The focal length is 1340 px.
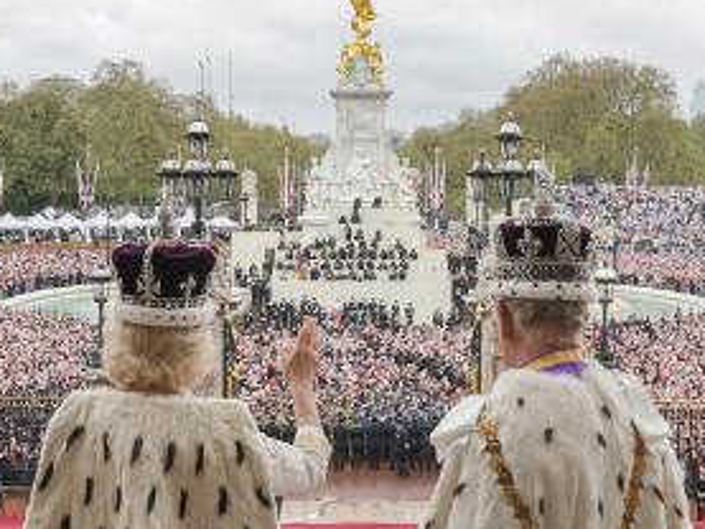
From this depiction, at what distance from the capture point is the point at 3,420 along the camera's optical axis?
18617mm

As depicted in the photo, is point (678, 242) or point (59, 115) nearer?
point (678, 242)

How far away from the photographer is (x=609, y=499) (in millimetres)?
2836

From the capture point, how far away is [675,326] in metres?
30.6

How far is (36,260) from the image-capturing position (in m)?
54.0

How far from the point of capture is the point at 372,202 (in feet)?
153

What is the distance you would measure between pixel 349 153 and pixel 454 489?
4822 centimetres

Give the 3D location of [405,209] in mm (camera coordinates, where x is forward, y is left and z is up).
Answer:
(45868, -1829, 1872)

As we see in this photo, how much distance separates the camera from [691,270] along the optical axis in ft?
168

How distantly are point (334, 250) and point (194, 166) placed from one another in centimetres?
1775

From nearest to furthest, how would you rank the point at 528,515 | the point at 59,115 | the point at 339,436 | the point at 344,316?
the point at 528,515 < the point at 339,436 < the point at 344,316 < the point at 59,115

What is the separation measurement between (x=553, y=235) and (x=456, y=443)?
487mm

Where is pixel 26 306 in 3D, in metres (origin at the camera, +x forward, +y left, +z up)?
(38.84, 9.49, -1.22)

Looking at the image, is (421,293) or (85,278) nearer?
(421,293)

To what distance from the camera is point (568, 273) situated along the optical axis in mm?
2861

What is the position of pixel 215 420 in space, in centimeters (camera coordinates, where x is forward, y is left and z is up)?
(295, 30, -35)

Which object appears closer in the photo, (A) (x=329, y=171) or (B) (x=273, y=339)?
(B) (x=273, y=339)

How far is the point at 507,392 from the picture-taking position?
9.19ft

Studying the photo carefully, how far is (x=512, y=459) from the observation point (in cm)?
276

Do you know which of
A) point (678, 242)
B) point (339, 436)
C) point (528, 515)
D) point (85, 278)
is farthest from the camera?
point (678, 242)

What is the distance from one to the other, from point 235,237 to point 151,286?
4219cm

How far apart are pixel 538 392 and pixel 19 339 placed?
87.2 feet

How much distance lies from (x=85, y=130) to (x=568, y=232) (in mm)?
76832
